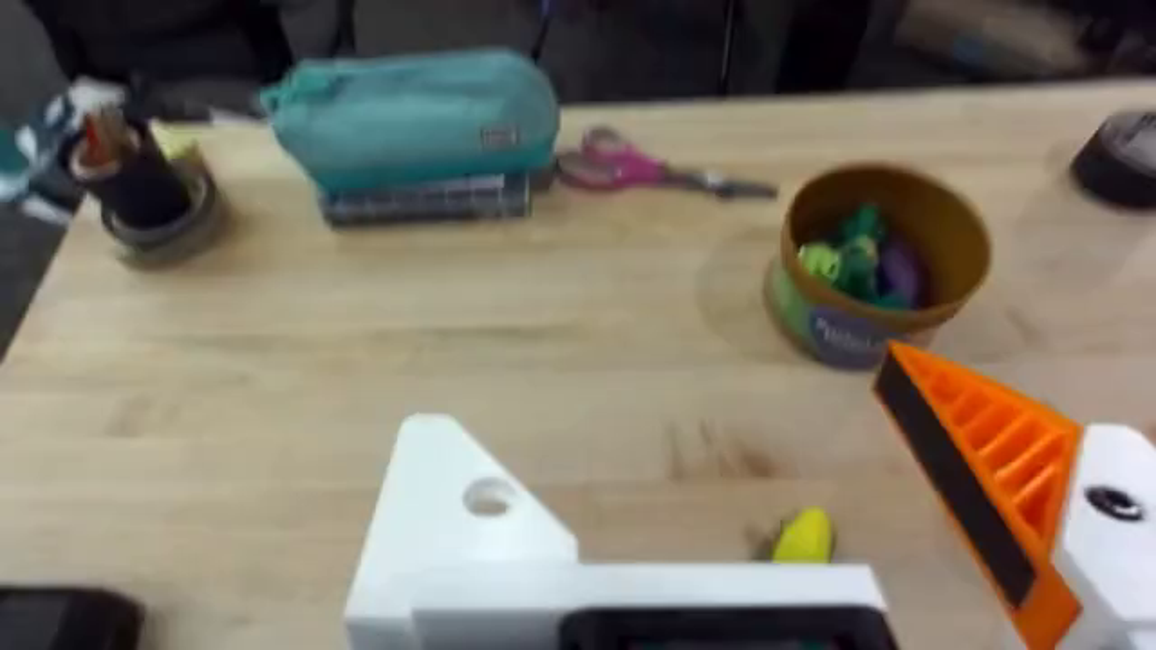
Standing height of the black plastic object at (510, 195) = 2.9 centimetres
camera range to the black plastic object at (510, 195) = 58.4 centimetres
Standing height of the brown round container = 9.1 centimetres
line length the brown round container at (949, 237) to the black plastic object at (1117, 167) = 21.0 centimetres
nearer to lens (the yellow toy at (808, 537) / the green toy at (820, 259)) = the yellow toy
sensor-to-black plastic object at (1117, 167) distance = 55.8 centimetres
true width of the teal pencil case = 10.3 centimetres
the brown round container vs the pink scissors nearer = the brown round container
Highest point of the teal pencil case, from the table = 12.1 centimetres
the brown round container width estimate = 15.3 centimetres
